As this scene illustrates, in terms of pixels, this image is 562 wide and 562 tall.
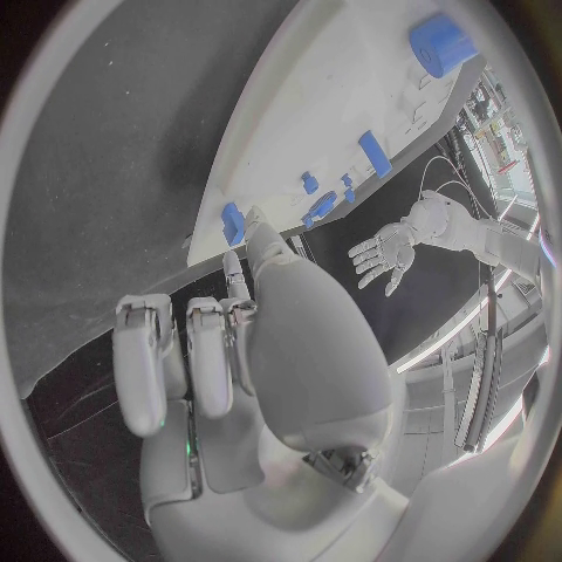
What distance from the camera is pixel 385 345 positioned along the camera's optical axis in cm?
100.4

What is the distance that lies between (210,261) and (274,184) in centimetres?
15.9

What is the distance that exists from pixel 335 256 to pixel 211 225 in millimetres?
1059

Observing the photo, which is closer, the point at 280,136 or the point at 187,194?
the point at 280,136

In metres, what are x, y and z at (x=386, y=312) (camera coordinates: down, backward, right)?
(0.183, -0.974, 0.813)

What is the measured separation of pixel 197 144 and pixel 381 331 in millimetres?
1313

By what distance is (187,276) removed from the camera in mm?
225

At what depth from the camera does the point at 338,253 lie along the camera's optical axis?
1.065 metres

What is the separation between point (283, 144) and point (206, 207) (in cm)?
7.3

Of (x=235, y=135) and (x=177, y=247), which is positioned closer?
(x=235, y=135)

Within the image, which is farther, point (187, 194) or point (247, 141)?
point (187, 194)

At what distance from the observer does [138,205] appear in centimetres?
7.6

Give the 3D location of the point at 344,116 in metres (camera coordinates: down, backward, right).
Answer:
(-0.093, -0.082, 0.049)

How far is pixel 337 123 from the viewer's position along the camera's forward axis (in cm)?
8.7

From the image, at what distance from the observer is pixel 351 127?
0.317 ft

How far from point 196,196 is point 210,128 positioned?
49 mm

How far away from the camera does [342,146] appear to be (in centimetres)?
12.2

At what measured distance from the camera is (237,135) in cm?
7.2

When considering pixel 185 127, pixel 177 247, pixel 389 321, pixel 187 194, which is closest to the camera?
pixel 185 127

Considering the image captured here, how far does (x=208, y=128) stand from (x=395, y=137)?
0.287 metres

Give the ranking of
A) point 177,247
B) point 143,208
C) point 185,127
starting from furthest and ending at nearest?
point 177,247 > point 143,208 > point 185,127

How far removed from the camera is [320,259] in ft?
3.693

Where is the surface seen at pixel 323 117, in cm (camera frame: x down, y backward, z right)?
(-8.3, -7.7, 3.1)
